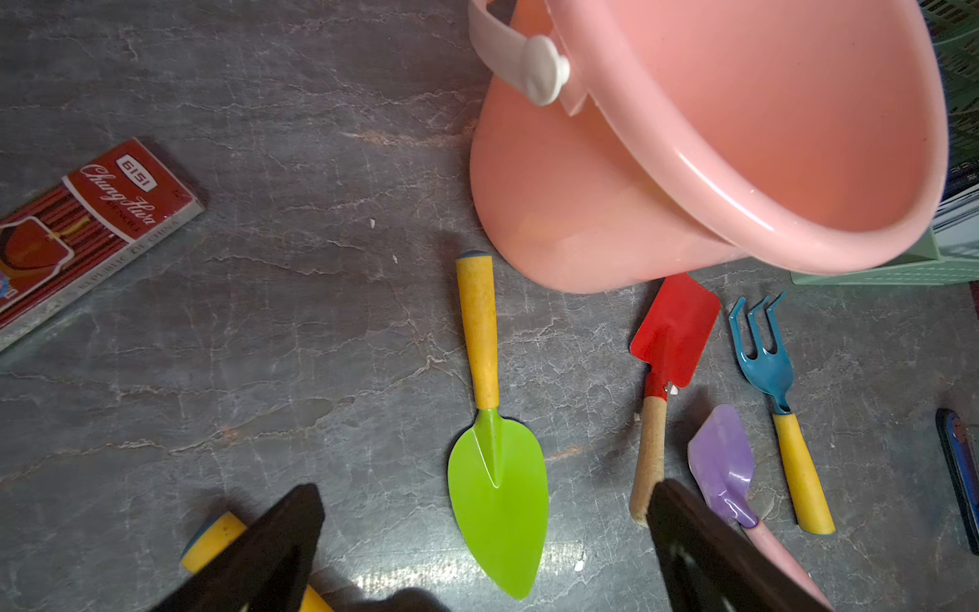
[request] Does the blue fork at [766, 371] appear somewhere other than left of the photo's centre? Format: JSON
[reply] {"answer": "yes"}
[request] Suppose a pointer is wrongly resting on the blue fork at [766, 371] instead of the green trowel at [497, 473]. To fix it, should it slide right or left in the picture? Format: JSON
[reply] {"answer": "left"}
